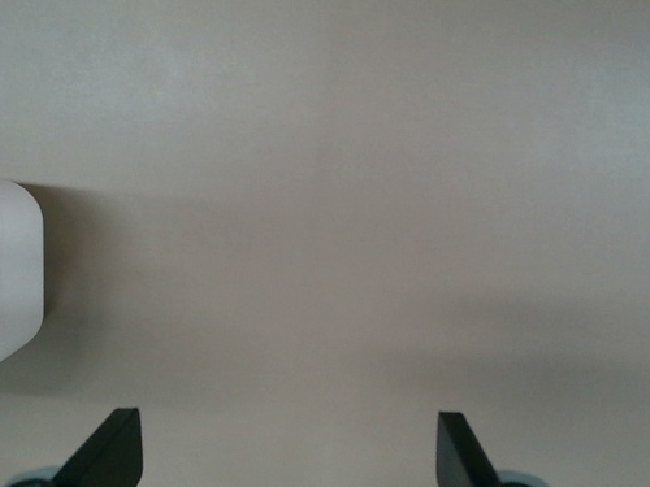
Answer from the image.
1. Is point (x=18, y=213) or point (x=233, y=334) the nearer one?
Point (x=18, y=213).
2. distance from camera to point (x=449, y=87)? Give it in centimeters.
Roughly 54.8 cm.
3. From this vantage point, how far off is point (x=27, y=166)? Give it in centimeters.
Roughly 57.4 cm.
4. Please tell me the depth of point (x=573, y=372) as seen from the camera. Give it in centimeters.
Roughly 59.7 cm.
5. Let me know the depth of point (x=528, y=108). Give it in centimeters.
Roughly 54.9 cm.
